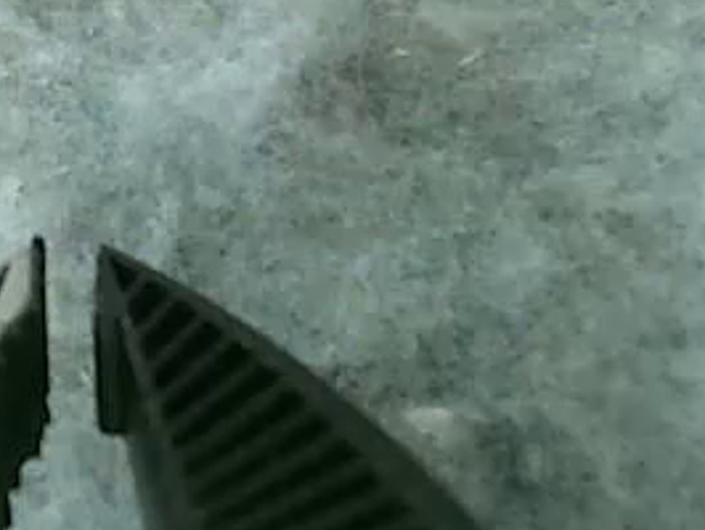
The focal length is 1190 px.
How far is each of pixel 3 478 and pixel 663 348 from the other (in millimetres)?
75

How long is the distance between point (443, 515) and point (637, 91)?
6.9 centimetres

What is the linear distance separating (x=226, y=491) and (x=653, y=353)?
0.063m

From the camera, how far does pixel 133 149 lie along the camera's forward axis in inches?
5.67

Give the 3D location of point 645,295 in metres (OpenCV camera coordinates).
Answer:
(0.033, 0.003, 0.143)

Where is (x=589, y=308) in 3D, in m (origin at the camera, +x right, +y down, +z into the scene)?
(0.027, 0.005, 0.143)

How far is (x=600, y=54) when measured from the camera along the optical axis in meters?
0.146

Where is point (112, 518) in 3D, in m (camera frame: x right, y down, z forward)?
(-0.028, 0.029, 0.140)

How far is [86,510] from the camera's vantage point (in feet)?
0.459

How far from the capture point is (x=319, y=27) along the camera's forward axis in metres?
0.146

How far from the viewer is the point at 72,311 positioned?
142 mm

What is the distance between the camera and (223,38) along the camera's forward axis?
0.146 meters

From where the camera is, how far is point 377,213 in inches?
5.66

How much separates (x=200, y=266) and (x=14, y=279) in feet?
0.093

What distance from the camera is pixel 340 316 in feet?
0.468

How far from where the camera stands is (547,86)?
0.478 ft
